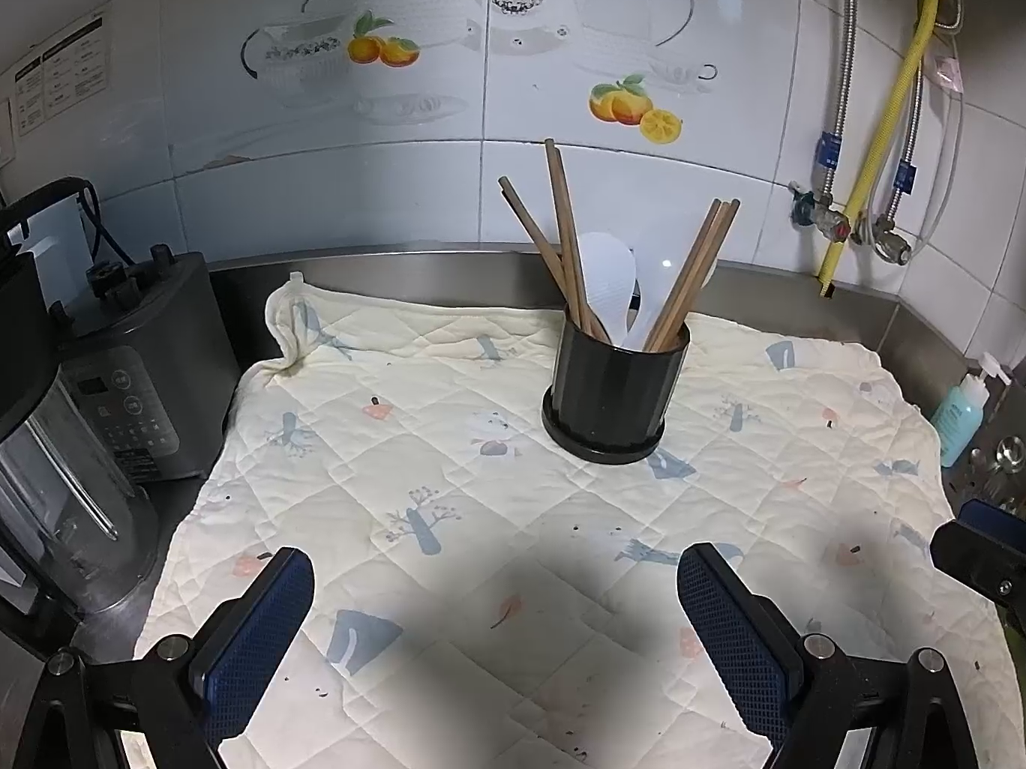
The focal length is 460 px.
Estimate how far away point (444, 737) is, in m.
0.21
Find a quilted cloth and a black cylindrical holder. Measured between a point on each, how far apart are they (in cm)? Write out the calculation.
Quilted cloth: pixel (498, 685), depth ~ 24.1 cm
Black cylindrical holder: pixel (606, 401), depth ~ 34.6 cm
Offset in the image plane ~ 19.0 cm
Depth offset = 34.6 - 24.1 = 10.5 cm
Distance = sqrt(offset in the image plane**2 + depth offset**2) = sqrt(19.0**2 + 10.5**2) = 21.7 cm
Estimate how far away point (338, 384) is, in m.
0.44
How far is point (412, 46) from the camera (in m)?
0.31
